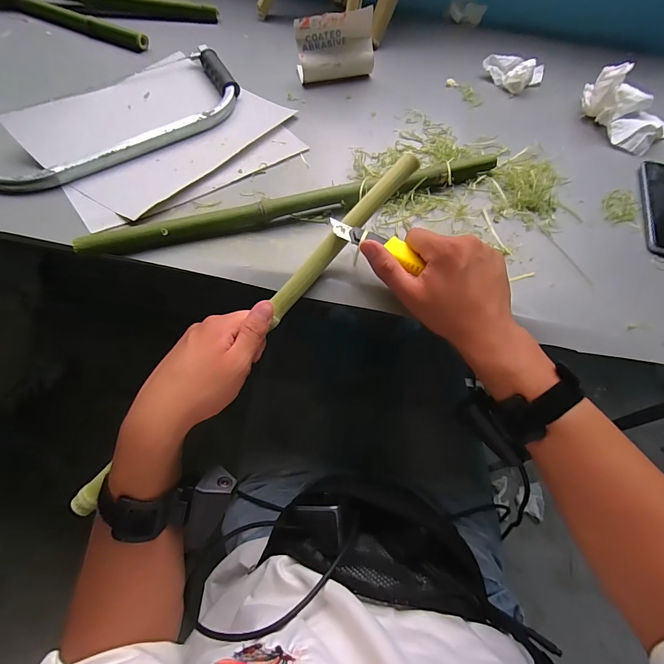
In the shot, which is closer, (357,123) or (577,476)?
(577,476)

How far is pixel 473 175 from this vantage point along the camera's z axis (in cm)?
45.5

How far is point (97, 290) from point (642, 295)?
128.3cm

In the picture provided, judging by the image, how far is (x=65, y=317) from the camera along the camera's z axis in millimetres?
1062

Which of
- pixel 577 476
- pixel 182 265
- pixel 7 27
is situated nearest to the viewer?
pixel 577 476

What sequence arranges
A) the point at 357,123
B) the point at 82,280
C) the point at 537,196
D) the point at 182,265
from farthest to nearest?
the point at 82,280 → the point at 357,123 → the point at 537,196 → the point at 182,265

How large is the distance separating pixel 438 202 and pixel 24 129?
1.604ft

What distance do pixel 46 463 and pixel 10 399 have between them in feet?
0.751

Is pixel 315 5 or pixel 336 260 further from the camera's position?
pixel 315 5

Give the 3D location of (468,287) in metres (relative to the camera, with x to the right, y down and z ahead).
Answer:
(0.115, -0.038, 0.309)

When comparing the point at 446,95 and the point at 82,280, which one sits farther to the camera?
the point at 82,280

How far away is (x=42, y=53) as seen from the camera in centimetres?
54.5

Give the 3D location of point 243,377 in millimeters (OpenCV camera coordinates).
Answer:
(-75, 38, 309)

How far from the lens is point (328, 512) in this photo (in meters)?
0.376

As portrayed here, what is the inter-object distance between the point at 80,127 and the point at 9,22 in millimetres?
326

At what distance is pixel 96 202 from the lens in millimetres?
406

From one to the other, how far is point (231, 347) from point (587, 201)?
0.466 metres

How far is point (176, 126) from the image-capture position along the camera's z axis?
0.459m

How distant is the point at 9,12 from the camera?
0.596 metres

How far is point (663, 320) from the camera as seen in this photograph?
1.206ft

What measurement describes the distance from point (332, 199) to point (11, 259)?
0.905 m

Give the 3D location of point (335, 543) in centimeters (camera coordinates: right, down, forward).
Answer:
(0.3, 21.2, 36.7)

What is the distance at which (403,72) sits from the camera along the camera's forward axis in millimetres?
581
